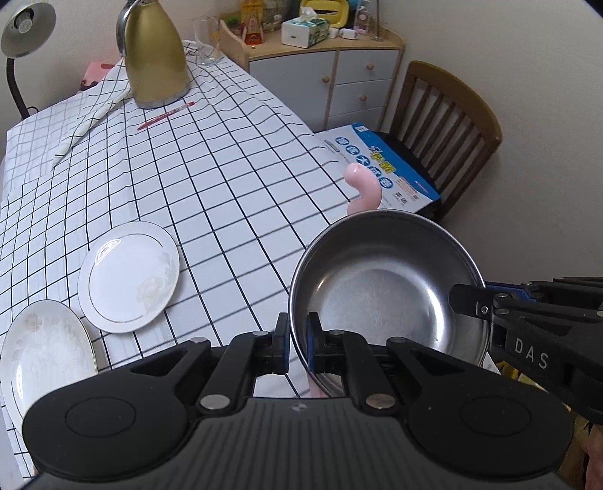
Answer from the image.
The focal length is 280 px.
Range to the steel bowl at (384,287)?
=> 0.183 metres
Judging from the image, how far is the spot at (472,107) from the spot at (496,216)?
=> 0.393 metres
Could you estimate how far the red pen is from the camera?
=> 0.503 metres
Find the gold jug. Give the pixel, then the depth in meters.
=> (156,57), 0.430 metres
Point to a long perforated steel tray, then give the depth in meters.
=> long perforated steel tray not visible
In terms of distance from the camera, by what margin does the spot at (223,81) exceed the checked tablecloth at (211,181)?
=> 0.142 metres
Am I right that the spot at (511,134) is closer to the camera than the spot at (139,131), or not?
=> no
